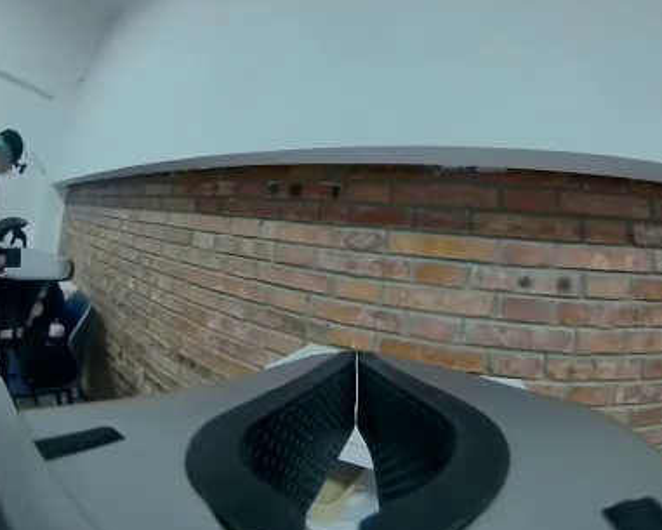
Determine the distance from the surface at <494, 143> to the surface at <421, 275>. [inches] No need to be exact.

12 inches.

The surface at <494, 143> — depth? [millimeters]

368 millimeters.

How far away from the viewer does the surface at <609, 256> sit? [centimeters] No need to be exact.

37 centimeters.

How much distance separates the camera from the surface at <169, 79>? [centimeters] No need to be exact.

80 centimeters.

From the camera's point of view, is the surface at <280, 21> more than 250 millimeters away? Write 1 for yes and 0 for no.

1

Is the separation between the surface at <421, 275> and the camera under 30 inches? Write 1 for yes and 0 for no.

1

